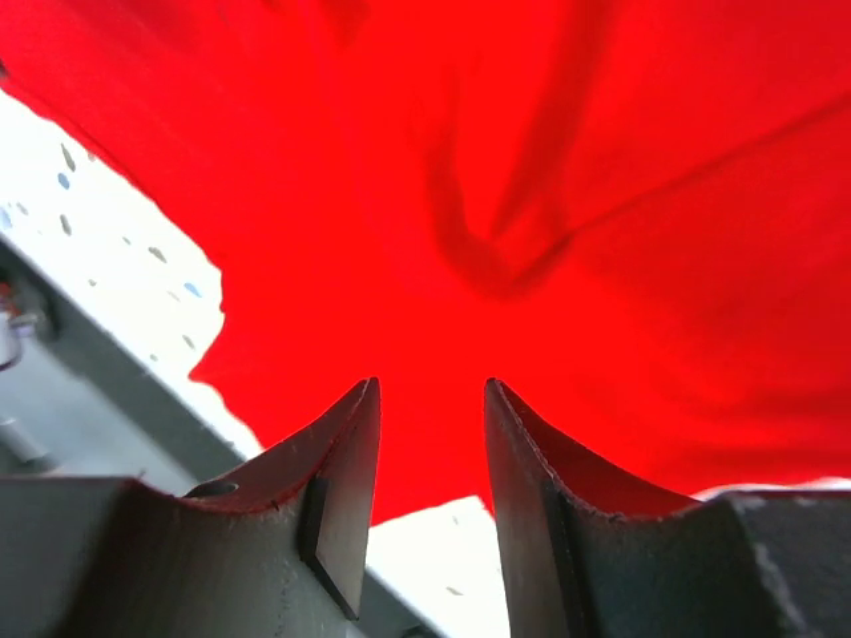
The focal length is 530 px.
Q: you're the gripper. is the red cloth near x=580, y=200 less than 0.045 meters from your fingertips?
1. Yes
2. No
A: 2. No
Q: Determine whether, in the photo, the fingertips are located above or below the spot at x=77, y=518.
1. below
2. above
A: 2. above
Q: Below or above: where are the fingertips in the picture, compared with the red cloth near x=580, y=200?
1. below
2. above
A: 1. below
